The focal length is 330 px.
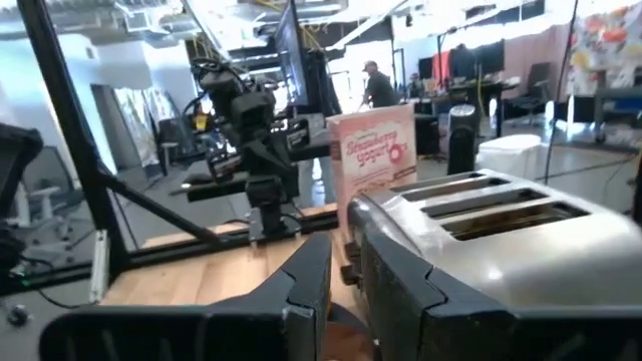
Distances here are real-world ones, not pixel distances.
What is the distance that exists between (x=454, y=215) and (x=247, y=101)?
13.84 inches

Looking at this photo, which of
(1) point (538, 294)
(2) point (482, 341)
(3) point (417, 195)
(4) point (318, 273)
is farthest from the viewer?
(3) point (417, 195)

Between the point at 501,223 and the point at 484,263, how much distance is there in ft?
0.24

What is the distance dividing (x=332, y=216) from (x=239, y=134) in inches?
15.49

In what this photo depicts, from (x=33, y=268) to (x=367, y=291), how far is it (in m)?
0.98

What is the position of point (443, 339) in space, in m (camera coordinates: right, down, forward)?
(0.021, 0.026, 0.054)

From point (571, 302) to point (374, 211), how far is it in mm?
206

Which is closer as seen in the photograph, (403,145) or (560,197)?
(560,197)

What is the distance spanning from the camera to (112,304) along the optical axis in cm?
61.7

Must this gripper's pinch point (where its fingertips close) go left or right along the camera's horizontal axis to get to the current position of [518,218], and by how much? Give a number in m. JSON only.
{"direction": "right", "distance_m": 0.199}

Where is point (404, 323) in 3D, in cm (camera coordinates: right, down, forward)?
(1.9, 3.0, 7.0)

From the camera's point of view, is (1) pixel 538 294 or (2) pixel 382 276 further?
(1) pixel 538 294

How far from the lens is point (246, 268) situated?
68.4 cm

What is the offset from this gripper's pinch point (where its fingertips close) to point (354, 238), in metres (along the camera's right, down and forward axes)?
(0.039, 0.056, 0.332)

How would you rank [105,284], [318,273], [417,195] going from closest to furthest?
[318,273]
[417,195]
[105,284]

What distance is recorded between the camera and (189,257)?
2.514 feet

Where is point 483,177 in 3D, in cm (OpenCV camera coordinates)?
(22.8, -0.7, 44.6)

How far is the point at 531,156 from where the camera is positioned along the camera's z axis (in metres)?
2.34

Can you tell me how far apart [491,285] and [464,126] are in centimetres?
149.7

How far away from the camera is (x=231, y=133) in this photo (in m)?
0.54

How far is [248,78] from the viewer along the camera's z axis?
563mm

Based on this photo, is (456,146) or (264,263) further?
(456,146)

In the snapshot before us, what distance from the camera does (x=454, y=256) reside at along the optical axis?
0.29m

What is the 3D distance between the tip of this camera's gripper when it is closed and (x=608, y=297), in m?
0.32

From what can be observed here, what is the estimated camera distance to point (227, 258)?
2.417ft

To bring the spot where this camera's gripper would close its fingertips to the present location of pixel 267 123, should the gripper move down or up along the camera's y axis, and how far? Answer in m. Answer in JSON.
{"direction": "up", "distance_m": 0.117}

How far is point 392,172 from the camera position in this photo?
0.71 meters
